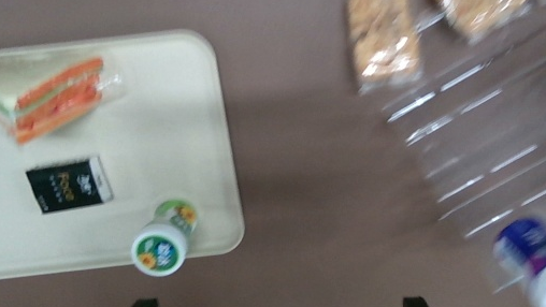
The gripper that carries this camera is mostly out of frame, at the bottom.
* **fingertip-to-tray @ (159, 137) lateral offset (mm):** left 166
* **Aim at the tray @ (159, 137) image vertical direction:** up
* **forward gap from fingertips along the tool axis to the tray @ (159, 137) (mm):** 327
